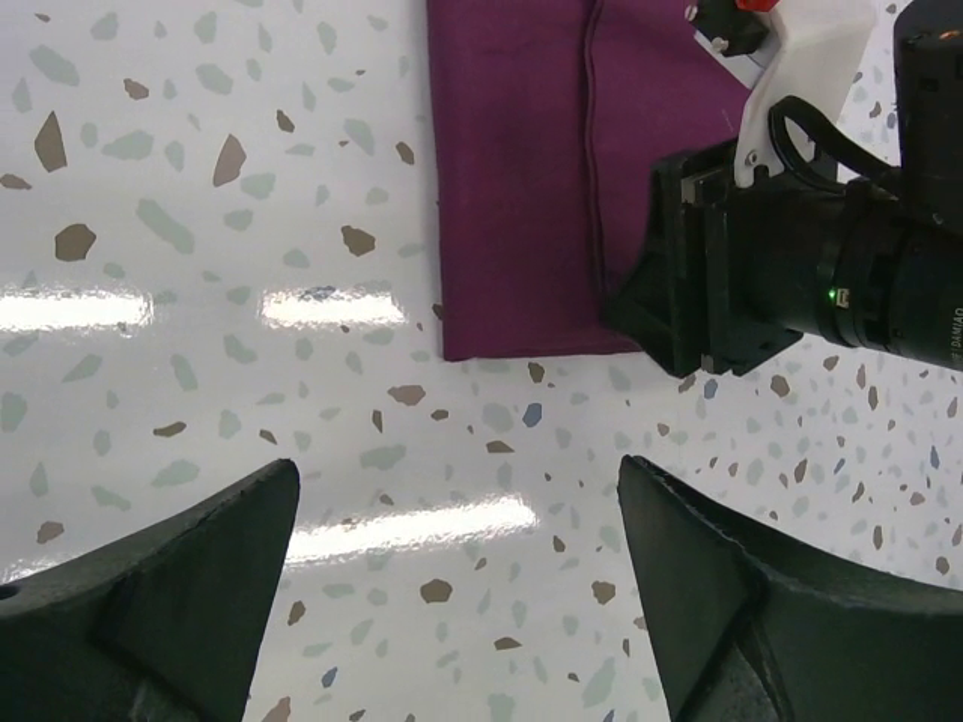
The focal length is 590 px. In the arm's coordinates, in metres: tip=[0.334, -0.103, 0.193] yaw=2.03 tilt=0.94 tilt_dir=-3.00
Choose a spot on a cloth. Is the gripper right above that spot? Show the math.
Cloth: at (560, 97)
Where the gripper would land: (340, 420)
Error right in the image ~ 0.123 m
Error up in the image ~ 0.192 m
Image right, in the arm's axes = (cos(yaw), sin(yaw)) = (cos(2.03), sin(2.03)) = (-0.443, 0.896)
Image up, in the arm's axes = (-sin(yaw), cos(yaw)) = (-0.896, -0.443)
Move = error right * image right + error up * image up = 0.123 * (-0.443, 0.896) + 0.192 * (-0.896, -0.443) = (-0.227, 0.025) m
Target = tip + move = (0.334, -0.103) + (-0.227, 0.025) = (0.107, -0.078) m
Distance to move = sqrt((-0.227)**2 + 0.025**2) = 0.228 m
Lined up (within 0.02 m)? 0.228 >= 0.02, so no
